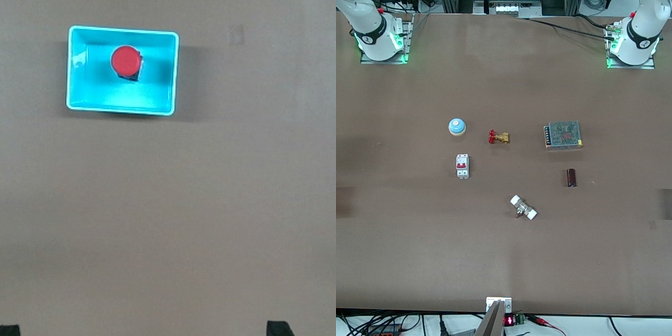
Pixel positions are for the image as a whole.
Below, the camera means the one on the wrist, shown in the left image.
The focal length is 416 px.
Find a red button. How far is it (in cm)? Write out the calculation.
Position in the image: (125, 58)
Edge pixels: (120, 77), (130, 46)
Apparent size = √((130 − 120)² + (77 − 46)²) = 33 px
Physical size ≈ 4.1 cm
Distance = focal length × physical size / apparent size = 416 × 4.1 / 33 = 51.7 cm
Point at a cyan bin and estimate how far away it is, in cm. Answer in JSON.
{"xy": [83, 75], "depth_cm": 60.3}
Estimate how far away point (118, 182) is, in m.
0.634
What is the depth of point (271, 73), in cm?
61.4
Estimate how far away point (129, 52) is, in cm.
53.2
